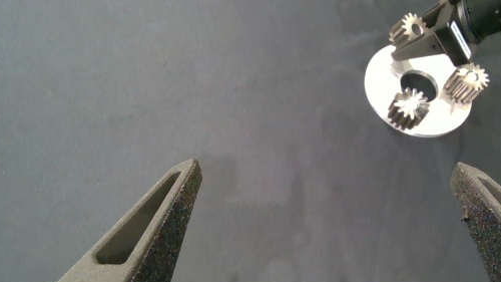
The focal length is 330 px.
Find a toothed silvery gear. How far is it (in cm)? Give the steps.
Position in the image: (467, 81)
Edges: (455, 71), (478, 94)
Span in pixels = √((478 − 455)² + (94 − 71)²) = 33 px
Actual span ≈ 3.8 cm
Distance from the camera = focal length × actual span / span in pixels = 330 × 3.8 / 33 = 38.0 cm
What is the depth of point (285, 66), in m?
0.40
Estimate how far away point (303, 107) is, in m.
0.38
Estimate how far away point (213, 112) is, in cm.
36.8
